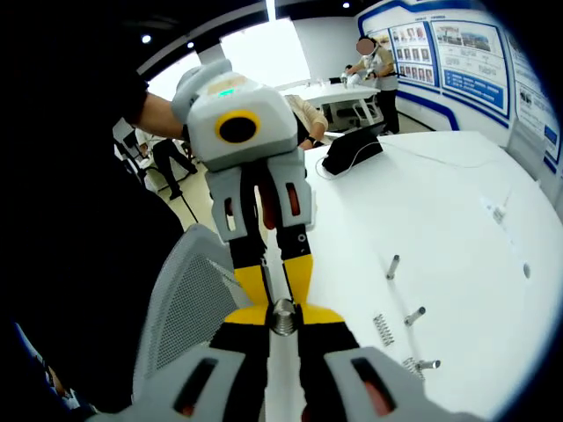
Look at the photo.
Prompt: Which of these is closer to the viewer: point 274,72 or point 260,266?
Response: Point 260,266.

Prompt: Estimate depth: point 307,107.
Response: 40.4 in.

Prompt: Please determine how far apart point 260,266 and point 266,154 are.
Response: 3.2 in.

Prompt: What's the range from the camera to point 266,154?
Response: 5.2 in.

